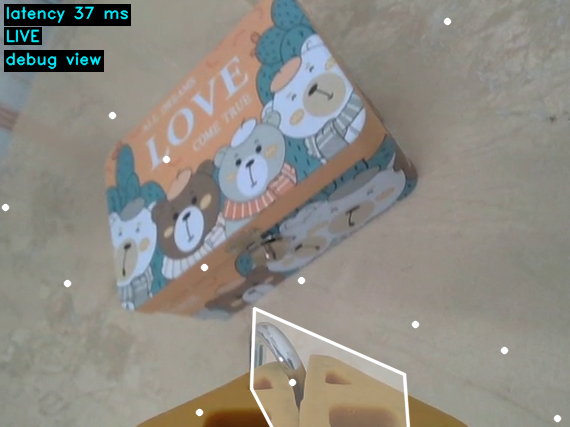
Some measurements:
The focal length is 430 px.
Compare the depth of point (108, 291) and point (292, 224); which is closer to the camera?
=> point (292, 224)
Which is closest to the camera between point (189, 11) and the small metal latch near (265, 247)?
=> small metal latch near (265, 247)
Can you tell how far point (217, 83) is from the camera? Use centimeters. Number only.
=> 25.9
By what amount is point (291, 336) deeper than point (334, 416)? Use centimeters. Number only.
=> 18.9
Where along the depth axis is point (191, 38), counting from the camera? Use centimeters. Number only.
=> 44.1
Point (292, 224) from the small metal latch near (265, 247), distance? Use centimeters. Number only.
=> 2.0
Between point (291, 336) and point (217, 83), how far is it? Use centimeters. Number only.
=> 15.8
